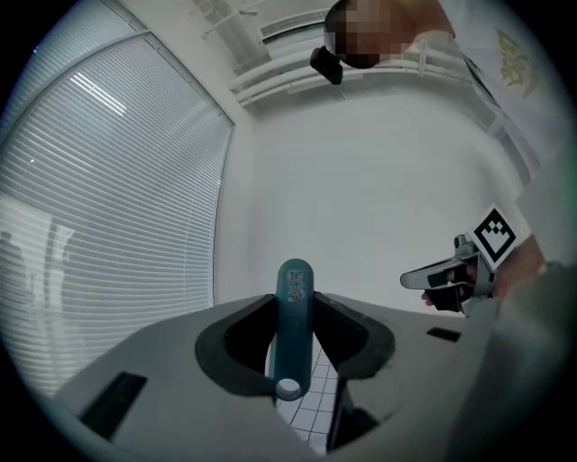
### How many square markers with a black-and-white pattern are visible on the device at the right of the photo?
There is one such marker visible.

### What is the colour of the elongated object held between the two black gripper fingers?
The elongated object is teal.

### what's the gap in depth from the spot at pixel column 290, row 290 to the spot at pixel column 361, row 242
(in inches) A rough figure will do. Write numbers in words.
Twenty-five inches.

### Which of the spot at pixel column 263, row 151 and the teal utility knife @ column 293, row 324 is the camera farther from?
The spot at pixel column 263, row 151.

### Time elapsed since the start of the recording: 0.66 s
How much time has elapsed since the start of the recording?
0.66 s

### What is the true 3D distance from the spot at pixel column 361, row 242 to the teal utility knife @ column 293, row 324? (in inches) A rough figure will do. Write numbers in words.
Thirty inches.

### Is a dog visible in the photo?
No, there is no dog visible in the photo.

